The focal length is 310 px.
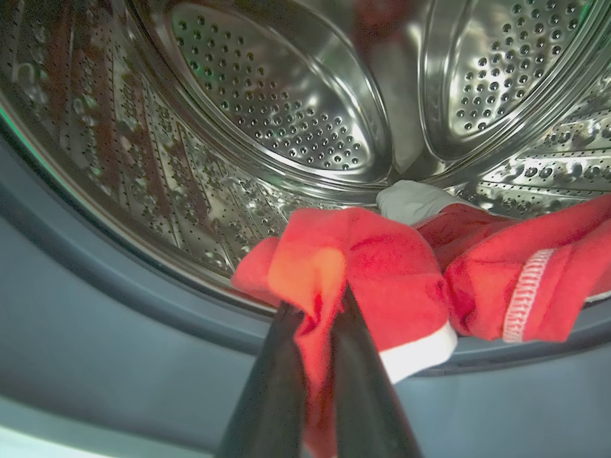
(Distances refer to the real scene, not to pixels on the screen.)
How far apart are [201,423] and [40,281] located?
95 millimetres

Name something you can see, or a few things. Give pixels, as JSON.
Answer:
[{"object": "clothes", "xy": [394, 273]}, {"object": "steel drum", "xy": [268, 95]}]

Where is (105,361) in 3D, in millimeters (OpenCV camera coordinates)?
(-87, 58, 137)

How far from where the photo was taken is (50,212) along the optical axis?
138 mm

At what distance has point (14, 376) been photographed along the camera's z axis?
0.108 metres

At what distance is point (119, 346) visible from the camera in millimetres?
144

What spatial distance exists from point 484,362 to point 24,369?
0.210 metres

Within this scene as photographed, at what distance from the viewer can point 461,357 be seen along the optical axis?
0.175 meters

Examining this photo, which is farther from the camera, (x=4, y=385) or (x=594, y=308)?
(x=594, y=308)

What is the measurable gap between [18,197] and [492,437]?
0.238 m

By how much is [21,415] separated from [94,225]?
84 mm

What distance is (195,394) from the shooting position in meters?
0.156

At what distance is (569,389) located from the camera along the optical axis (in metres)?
0.136

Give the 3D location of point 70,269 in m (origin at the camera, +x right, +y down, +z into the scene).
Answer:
(-0.105, 0.018, 0.139)

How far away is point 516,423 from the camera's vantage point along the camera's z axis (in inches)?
5.55

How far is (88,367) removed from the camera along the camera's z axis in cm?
13.0

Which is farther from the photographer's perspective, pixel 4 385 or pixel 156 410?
pixel 156 410
